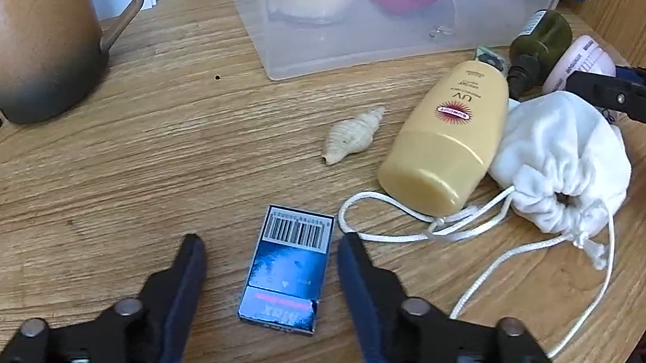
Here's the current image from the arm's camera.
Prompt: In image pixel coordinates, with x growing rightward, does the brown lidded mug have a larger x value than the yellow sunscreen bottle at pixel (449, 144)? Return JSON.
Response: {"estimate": "no"}

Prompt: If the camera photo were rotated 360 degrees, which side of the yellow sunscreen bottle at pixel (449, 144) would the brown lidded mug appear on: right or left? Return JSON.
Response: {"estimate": "left"}

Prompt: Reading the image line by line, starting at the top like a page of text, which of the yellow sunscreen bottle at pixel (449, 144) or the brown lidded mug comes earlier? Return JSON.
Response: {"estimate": "the brown lidded mug"}

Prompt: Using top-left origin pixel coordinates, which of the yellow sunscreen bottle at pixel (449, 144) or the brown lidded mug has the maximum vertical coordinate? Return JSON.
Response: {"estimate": "the yellow sunscreen bottle"}

